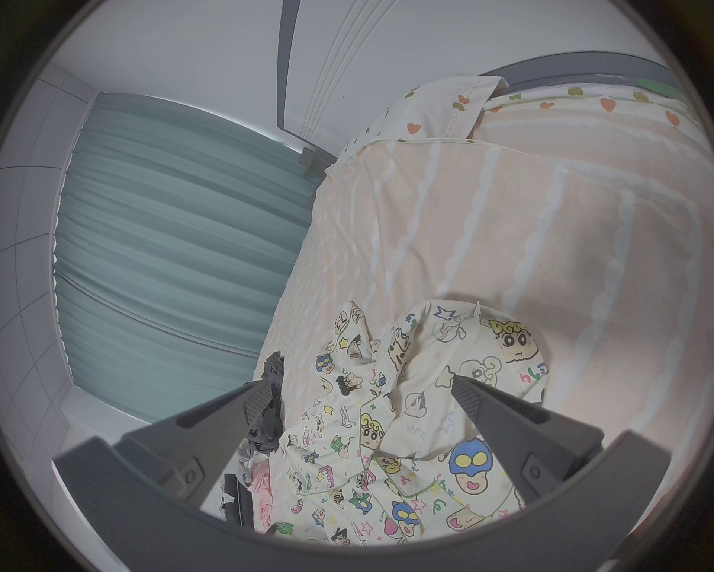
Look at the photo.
> Checking: how far is pixel (x=273, y=153) from my camera right now? (Unit: mm) Digits only.
1193
> Distance from pixel (x=322, y=223) to pixel (x=273, y=153)? (Unit: mm) Digits only.
1113
> distance from camera to pixel (x=322, y=223)? (Unit: mm) Digits only.
598
